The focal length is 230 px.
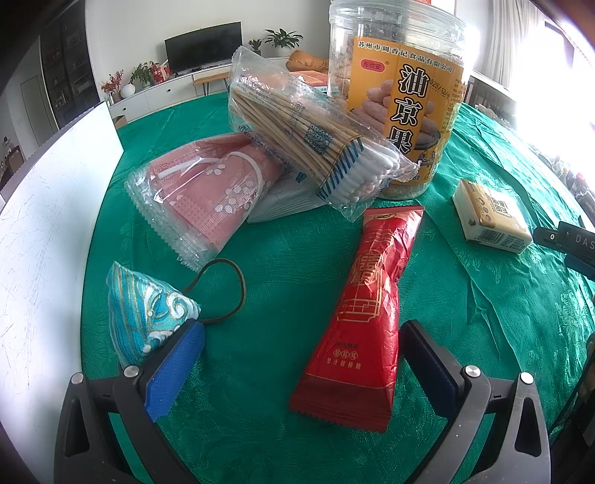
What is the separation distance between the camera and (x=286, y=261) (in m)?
0.140

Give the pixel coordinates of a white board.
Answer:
(41, 231)

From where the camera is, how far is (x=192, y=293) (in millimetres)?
127

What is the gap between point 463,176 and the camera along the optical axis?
210 millimetres

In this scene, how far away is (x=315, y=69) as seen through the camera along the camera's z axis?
1.632 meters

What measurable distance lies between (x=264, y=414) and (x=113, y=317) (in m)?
0.083

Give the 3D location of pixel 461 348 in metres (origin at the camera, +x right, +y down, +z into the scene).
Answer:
(0.095, 0.055, 0.105)

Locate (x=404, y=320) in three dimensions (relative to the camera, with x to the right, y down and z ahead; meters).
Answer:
(0.058, 0.036, 0.118)

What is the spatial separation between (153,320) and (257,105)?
142 mm

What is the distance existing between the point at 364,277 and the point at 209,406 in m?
0.100

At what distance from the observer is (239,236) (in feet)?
0.500

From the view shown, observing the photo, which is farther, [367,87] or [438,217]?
[438,217]

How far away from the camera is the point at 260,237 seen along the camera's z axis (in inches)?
5.98

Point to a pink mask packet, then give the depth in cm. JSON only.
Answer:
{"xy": [208, 190], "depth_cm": 12.0}

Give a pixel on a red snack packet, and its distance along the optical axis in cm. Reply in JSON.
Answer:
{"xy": [366, 294], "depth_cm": 9.8}

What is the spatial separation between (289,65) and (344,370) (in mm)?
2354

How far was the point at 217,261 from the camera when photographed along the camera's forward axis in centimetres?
13.8

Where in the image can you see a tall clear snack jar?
[402,97]

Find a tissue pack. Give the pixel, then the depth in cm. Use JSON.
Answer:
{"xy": [491, 216], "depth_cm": 13.4}

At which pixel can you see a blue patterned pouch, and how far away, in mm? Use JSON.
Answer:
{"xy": [143, 313], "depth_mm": 81}

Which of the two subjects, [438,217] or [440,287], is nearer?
[440,287]

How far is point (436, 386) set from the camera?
0.068m

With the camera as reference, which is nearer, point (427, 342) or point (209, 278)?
point (427, 342)
